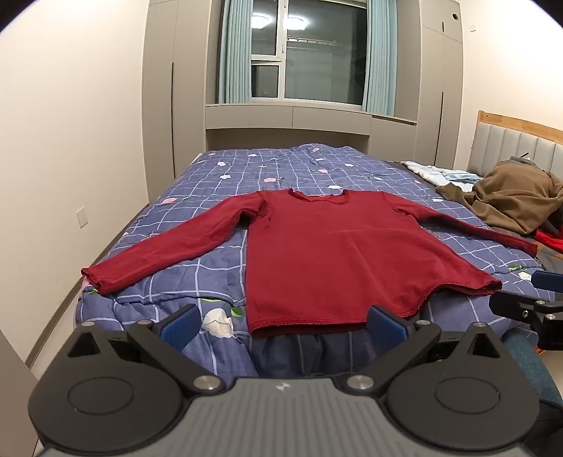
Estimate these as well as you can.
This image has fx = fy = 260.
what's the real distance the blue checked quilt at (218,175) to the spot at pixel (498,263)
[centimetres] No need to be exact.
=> 90
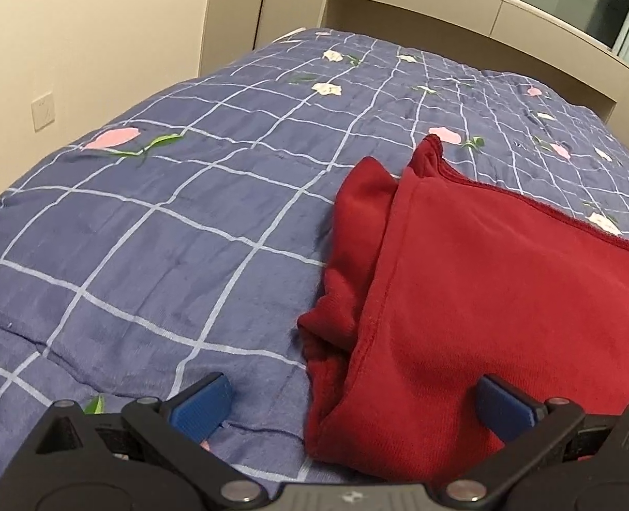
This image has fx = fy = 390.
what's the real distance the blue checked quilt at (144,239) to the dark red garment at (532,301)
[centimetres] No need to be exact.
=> 21
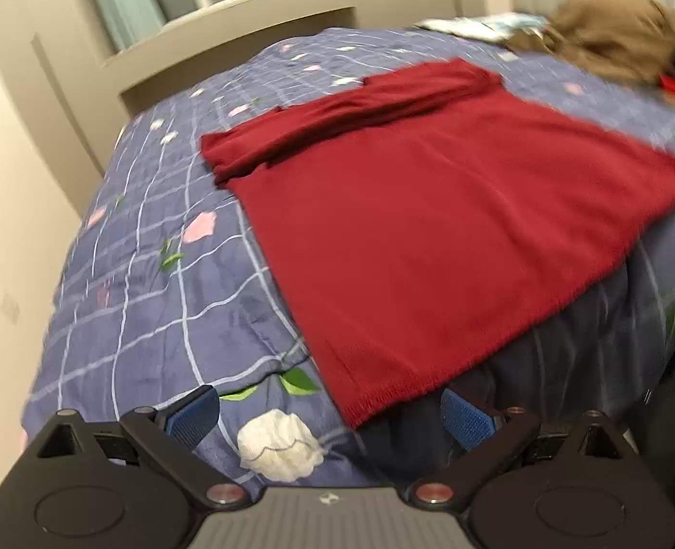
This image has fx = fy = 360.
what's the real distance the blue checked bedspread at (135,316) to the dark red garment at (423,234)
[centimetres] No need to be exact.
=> 24
